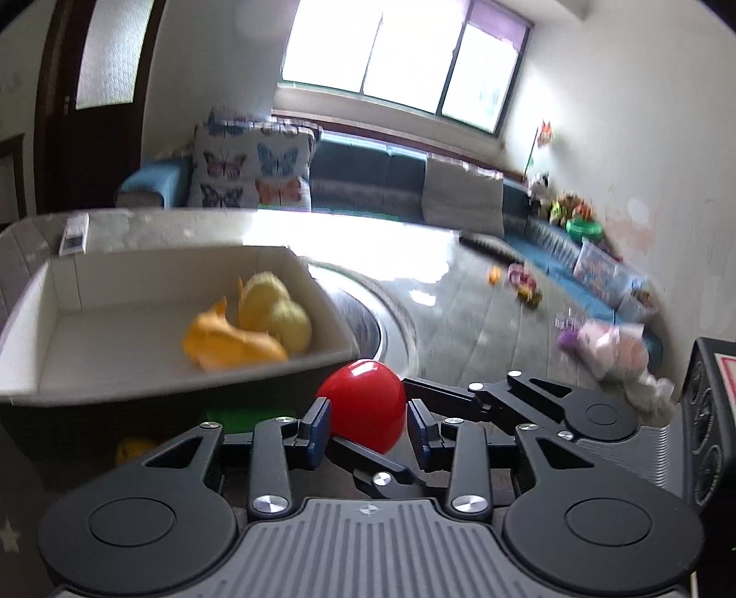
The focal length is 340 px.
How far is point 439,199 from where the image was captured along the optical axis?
2010 millimetres

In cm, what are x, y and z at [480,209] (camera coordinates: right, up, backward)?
(70.2, 72.5, -204.1)

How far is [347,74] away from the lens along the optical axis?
7.101 ft

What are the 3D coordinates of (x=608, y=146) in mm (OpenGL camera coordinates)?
(1636, 1218, -1696)

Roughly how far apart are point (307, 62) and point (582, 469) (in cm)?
285.9

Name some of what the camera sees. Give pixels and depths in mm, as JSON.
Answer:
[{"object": "orange toy", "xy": [230, 343], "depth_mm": 240}, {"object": "green block", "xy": [244, 416], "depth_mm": 202}, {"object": "dark round turntable", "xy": [368, 322], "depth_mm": 406}, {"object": "pink toy", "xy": [612, 350], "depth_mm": 397}, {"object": "shiny red ball", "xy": [364, 405], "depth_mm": 175}, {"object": "open cardboard box", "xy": [138, 387], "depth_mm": 161}]

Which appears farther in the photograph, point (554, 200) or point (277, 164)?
point (554, 200)

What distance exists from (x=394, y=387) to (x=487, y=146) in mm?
3152

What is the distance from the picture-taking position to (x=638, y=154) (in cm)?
148.6

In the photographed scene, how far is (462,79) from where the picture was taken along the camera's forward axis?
237.2cm

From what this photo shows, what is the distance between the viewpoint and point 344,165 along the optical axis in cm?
182.5

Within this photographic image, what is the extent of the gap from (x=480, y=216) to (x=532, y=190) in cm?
70.1

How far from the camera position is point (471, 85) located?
7.942 feet

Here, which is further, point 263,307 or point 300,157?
point 300,157

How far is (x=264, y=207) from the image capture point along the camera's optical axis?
149.5cm

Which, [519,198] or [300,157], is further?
[519,198]

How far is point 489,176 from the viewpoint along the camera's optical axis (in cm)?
202.4

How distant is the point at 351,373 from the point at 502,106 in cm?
338.8
